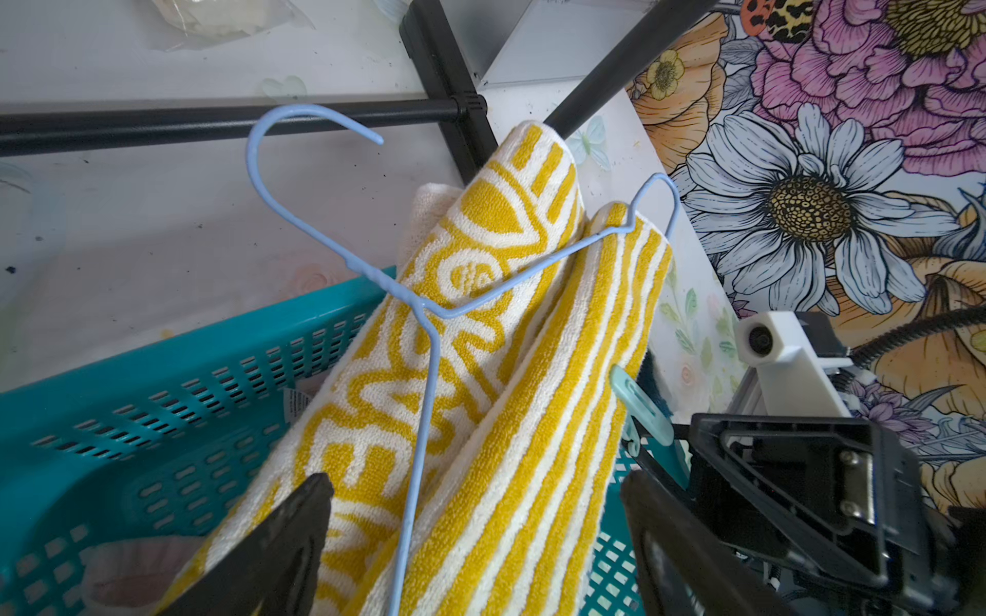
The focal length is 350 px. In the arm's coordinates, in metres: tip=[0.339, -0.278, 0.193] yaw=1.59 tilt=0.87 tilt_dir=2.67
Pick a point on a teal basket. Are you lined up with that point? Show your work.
Teal basket: pixel (138, 441)
Going straight down, the gripper lands at: (420, 465)
Error right in the image: about -0.109 m
Error up in the image: about 0.005 m
Image right, in the arm's axes = (cos(yaw), sin(yaw)) = (cos(1.59), sin(1.59)) = (-0.019, 1.000)
Image up, in the arm's axes = (-sin(yaw), cos(yaw)) = (-1.000, -0.019)
Move = error right * image right + error up * image up = -0.109 * (-0.019, 1.000) + 0.005 * (-1.000, -0.019) = (-0.003, -0.109) m
New position = tip + move = (0.339, -0.278) + (-0.003, -0.109) = (0.336, -0.387) m
Distance to move = sqrt((-0.003)^2 + (-0.109)^2) = 0.109 m
Lined up (within 0.02 m)? 0.109 >= 0.02, so no
